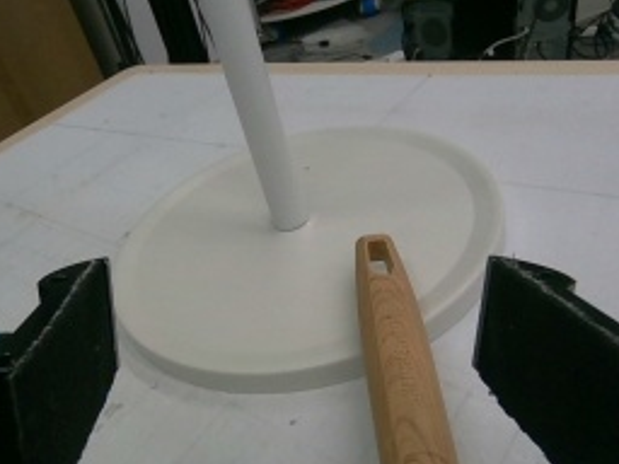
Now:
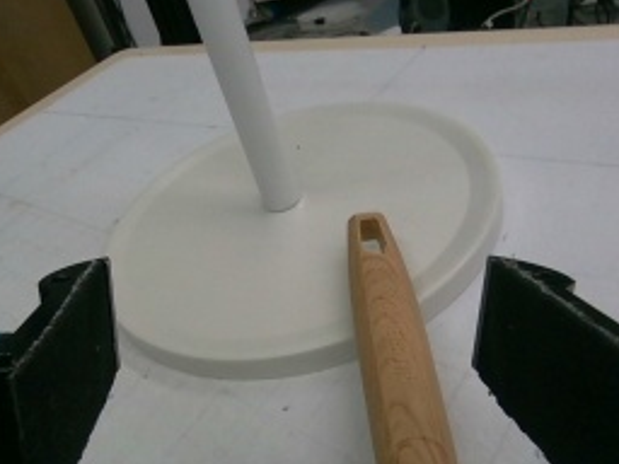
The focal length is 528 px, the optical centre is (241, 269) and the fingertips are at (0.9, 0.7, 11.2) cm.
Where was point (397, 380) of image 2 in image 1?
[404, 397]
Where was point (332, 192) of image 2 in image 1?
[341, 213]
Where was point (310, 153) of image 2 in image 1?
[319, 174]
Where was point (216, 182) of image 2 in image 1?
[225, 200]
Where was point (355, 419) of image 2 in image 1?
[361, 433]
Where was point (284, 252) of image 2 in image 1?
[292, 270]
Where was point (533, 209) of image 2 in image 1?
[535, 236]
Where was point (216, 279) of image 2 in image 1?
[225, 294]
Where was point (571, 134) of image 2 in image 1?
[572, 164]
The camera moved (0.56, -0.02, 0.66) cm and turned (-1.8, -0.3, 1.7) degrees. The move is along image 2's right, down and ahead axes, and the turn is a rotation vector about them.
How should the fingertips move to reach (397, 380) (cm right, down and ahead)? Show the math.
Match in image 1: (404, 397)
Lens distortion: small
Without the rotation = (404, 397) rotated by (1.8, 0.3, -1.7) degrees = (409, 375)
Parallax in x = 409 - 397 = 12 px
Pixels from centre = 409 - 241 = 168 px
Depth = (focal length * move right - pixels from centre * move ahead) / parallax = (528 * 0.56 - 168 * 0.66) / 12 = (295.68 - 110.88) / 12 = 184.8 / 12 = 15.4 cm
Right of the camera = (x - centre x) * depth / focal length = (397 - 241) * 15.4 / 528 = 4.5 cm
Down from the camera = (y - centre y) * depth / focal length = (380 - 269) * 15.4 / 528 = 3.2 cm
Offset = (right, down, depth) - fingertips = (4.5, 3.2, 15.4) - (0.9, 0.7, 11.2) = (3.6, 2.5, 4.2) cm
If I closed now, would that point be between the fingertips? no
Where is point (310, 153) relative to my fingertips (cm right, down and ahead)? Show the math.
Match in image 1: (319, 174)
Lens distortion: small
Without the rotation = (319, 174) rotated by (1.8, 0.3, -1.7) degrees = (319, 154)
Parallax in x = 319 - 310 = 9 px, too small to triangulate
Depth by eye ~ 30.1 cm
Right of the camera = (x - centre x) * depth / focal length = (310 - 241) * 30.1 / 528 = 3.9 cm
Down from the camera = (y - centre y) * depth / focal length = (153 - 269) * 30.1 / 528 = -6.6 cm
Offset = (right, down, depth) - fingertips = (3.9, -6.6, 30.1) - (0.9, 0.7, 11.2) = (3.0, -7.3, 18.9) cm
If I closed now, would that point be between the fingertips? no
